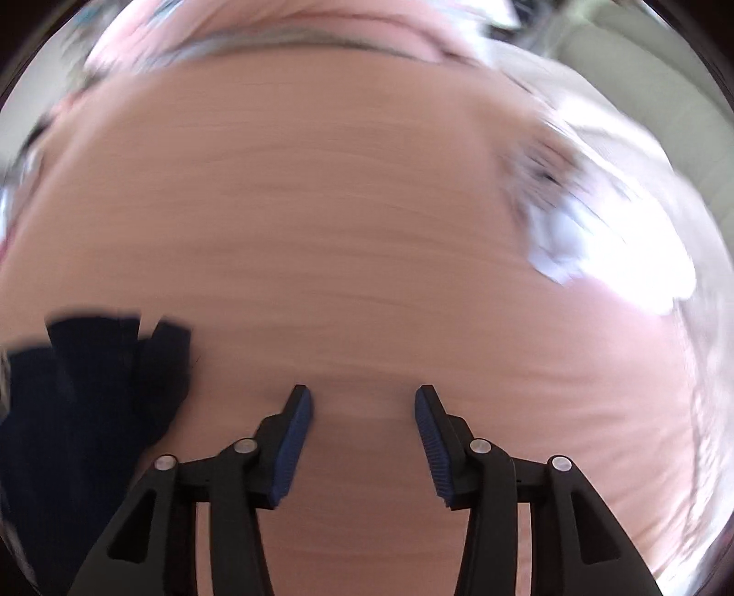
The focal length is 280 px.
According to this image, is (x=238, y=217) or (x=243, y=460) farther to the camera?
(x=238, y=217)

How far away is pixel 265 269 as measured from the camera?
0.139 m

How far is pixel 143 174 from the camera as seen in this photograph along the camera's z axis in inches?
6.65

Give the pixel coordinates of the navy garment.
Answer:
[92,390]

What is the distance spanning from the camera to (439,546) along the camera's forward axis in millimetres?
92

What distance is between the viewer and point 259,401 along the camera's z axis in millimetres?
113

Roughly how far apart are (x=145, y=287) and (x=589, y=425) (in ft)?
0.876

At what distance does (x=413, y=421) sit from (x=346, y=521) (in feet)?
0.172

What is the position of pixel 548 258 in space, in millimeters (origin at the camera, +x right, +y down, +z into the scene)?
(118, -39, 154)

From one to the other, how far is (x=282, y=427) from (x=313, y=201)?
0.425 feet

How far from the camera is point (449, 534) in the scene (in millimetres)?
95

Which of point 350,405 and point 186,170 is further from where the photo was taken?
point 186,170

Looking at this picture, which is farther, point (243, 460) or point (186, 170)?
point (186, 170)

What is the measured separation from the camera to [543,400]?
0.122m

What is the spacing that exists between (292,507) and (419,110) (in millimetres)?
322

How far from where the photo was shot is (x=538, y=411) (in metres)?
0.119

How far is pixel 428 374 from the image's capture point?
0.124 meters

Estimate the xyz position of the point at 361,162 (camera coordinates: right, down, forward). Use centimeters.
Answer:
(-0.3, -11.1, 17.9)
